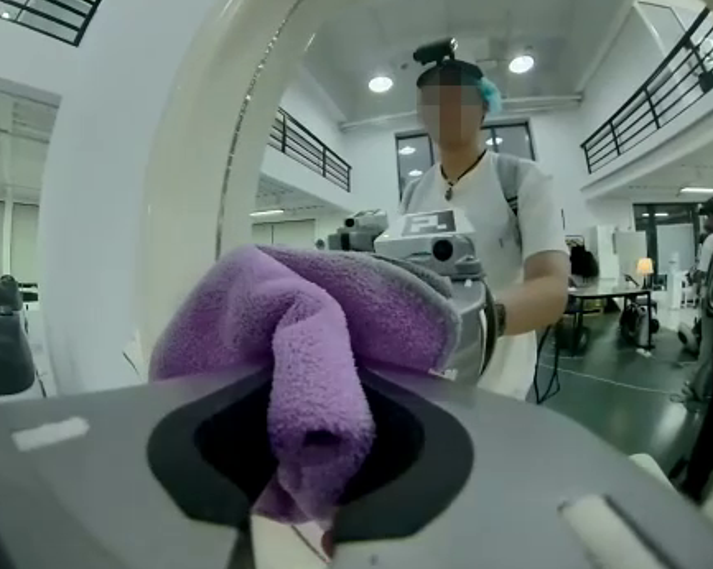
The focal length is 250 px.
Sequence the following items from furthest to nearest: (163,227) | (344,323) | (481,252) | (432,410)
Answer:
1. (481,252)
2. (163,227)
3. (344,323)
4. (432,410)

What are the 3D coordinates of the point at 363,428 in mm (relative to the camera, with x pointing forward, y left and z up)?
(77, -3, -46)

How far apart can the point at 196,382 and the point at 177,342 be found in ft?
0.120

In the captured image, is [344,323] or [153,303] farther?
[153,303]

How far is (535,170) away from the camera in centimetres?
46.9

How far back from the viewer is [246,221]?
0.511ft

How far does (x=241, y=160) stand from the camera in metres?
0.138

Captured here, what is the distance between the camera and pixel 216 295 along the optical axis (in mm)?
101

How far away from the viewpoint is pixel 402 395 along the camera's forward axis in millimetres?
82

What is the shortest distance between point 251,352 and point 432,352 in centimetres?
7.7

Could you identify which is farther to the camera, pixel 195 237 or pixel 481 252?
pixel 481 252

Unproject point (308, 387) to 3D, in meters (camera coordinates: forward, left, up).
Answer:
(0.078, 0.014, -0.033)

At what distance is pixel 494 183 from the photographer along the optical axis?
0.513 m

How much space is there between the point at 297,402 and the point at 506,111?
22.927ft

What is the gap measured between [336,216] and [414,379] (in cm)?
572.9

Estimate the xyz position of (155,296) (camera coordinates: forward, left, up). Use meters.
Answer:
(0.124, 0.120, -0.012)

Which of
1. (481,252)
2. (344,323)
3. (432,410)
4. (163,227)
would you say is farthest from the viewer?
(481,252)

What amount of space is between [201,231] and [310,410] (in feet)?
0.401

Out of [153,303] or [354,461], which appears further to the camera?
[153,303]

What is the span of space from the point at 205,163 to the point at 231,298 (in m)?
0.090

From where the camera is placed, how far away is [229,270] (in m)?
0.103

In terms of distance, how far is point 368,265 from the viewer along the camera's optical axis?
0.108 metres

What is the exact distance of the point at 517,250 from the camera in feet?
1.709
